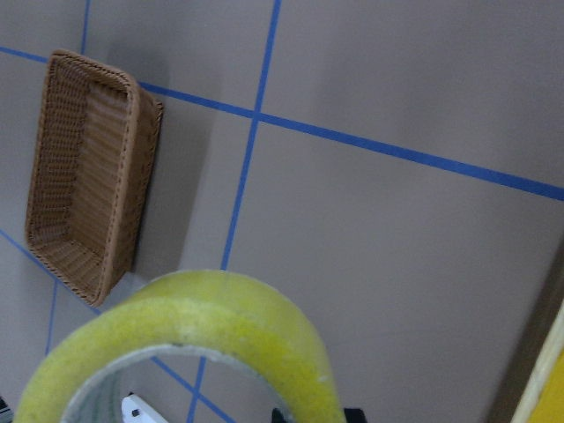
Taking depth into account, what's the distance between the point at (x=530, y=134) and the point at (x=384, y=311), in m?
approximately 0.205 m
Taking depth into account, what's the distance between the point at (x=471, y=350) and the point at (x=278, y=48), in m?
approximately 0.368 m
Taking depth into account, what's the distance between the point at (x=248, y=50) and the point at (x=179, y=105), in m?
approximately 0.133 m
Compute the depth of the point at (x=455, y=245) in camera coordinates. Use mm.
approximately 364 mm
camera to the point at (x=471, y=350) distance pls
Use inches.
approximately 14.2 in
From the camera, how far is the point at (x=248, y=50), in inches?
approximately 19.2 in
